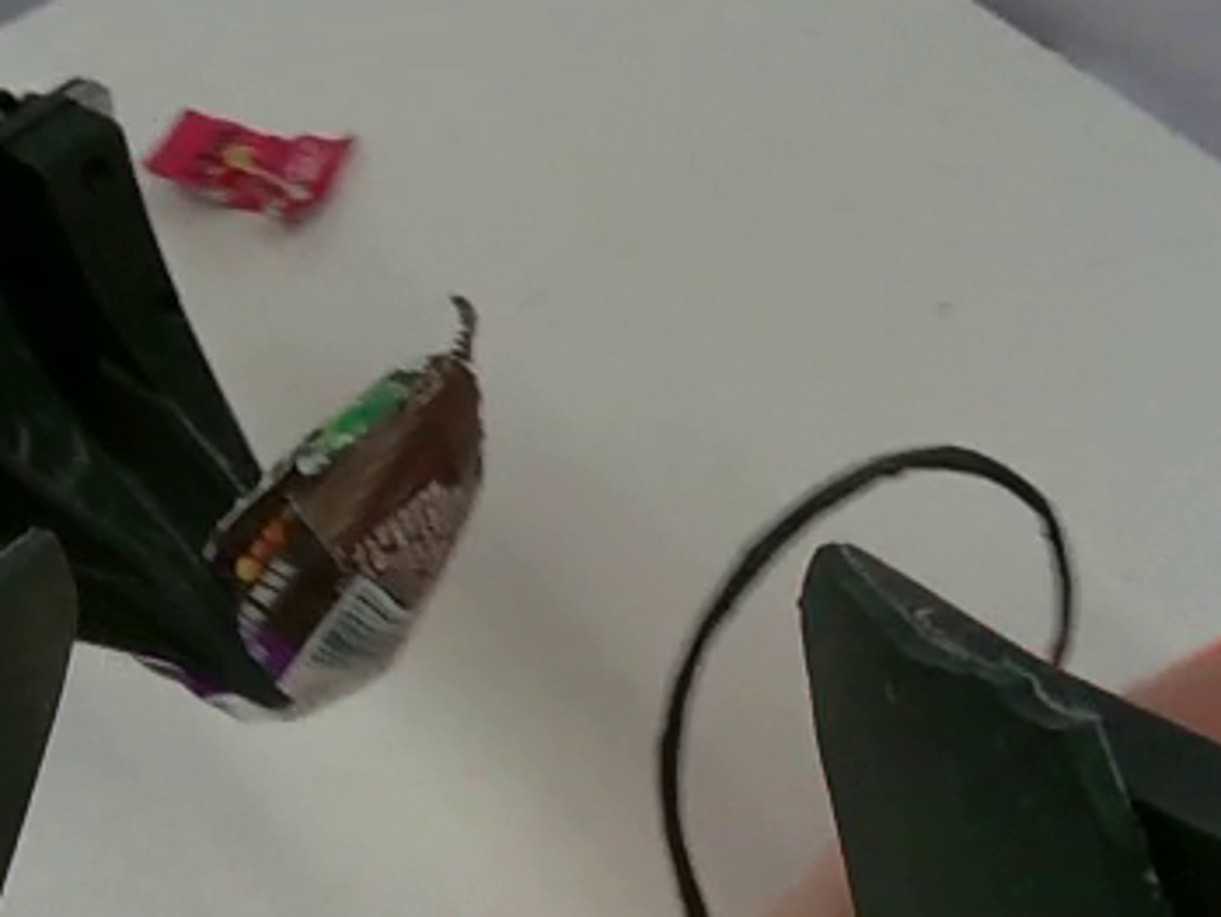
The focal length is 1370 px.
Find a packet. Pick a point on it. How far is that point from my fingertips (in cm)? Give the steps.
Where the fingertips would meet: pixel (435, 573), depth ~ 14.9 cm
Packet: pixel (333, 556), depth ~ 24.7 cm
Forward = object depth - fingertip depth = 24.7 - 14.9 = 9.8 cm
Right of the fingertips ~ -2.3 cm
Down from the fingertips ~ 0.8 cm
Distance = sqrt(forward**2 + right**2 + down**2) = sqrt(9.8**2 + (-2.3)**2 + 0.8**2) = 10.1 cm
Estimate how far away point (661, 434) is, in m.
0.62
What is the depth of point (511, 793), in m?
0.54
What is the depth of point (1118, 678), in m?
0.54
